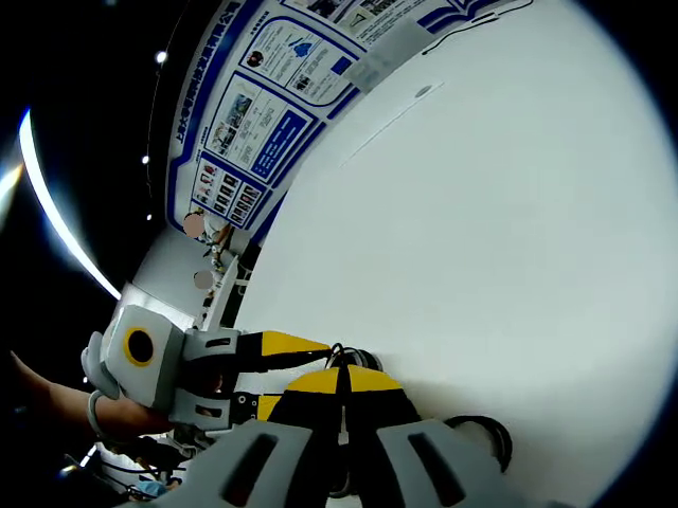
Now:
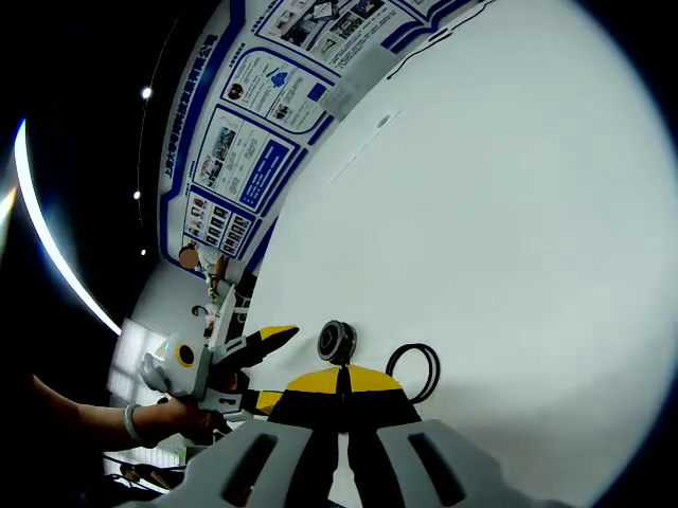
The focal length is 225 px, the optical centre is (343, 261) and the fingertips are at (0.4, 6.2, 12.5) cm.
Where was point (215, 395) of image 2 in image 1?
[189, 399]
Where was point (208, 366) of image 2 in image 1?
[176, 361]
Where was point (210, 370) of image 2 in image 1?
[180, 367]
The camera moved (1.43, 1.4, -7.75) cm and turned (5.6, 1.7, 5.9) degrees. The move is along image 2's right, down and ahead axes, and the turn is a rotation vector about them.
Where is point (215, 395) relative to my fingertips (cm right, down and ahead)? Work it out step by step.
In image 1: (189, 399)
Lens distortion: too large to triangulate
Estimated depth ~ 19.1 cm
Right of the camera ~ -14.4 cm
Down from the camera ~ 15.1 cm
Offset = (right, down, depth) - fingertips = (-14.4, 15.1, 19.1) - (0.4, 6.2, 12.5) = (-14.8, 8.9, 6.6) cm
Between the fingers? no
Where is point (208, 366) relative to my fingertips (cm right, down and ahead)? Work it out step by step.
In image 1: (176, 361)
Lens distortion: too large to triangulate
Estimated depth ~ 22.0 cm
Right of the camera ~ -16.7 cm
Down from the camera ~ 13.1 cm
Offset = (right, down, depth) - fingertips = (-16.7, 13.1, 22.0) - (0.4, 6.2, 12.5) = (-17.1, 6.9, 9.5) cm
Between the fingers? no
